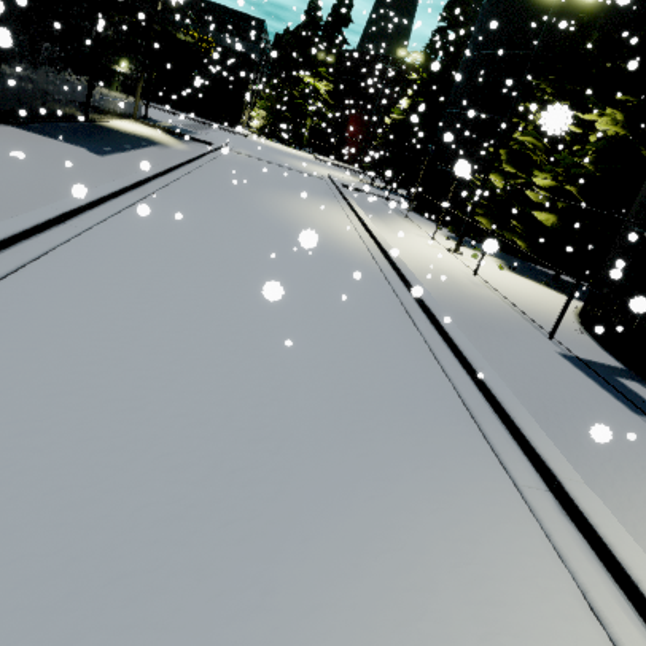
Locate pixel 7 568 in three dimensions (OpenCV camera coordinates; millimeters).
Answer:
(-1926, 1494, 3138)

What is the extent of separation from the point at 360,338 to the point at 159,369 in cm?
382

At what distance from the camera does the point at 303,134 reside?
56.8 meters

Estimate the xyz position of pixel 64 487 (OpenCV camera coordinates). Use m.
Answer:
(-1.93, 1.23, 3.83)

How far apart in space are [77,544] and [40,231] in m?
6.50

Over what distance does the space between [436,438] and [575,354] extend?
689 cm

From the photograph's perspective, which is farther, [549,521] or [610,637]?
[549,521]

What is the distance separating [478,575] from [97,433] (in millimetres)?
3471

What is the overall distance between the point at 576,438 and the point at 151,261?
7.53 meters

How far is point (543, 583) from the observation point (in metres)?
4.51

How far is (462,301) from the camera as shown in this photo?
1371 centimetres

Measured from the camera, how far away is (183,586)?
339 cm

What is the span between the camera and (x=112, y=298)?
23.2 ft

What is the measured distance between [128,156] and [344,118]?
4437 cm

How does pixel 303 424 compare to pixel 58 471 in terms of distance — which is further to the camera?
pixel 303 424

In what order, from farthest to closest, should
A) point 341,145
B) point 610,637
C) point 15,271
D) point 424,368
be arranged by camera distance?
point 341,145 → point 424,368 → point 15,271 → point 610,637

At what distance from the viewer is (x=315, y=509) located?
4457mm

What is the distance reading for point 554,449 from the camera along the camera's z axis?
6299mm

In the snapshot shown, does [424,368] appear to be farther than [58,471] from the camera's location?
Yes

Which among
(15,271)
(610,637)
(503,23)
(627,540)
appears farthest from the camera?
(503,23)

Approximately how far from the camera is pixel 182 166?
19.6 m

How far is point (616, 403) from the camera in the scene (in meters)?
9.28

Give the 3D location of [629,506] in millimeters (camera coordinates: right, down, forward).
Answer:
(3830, 2287, 6482)
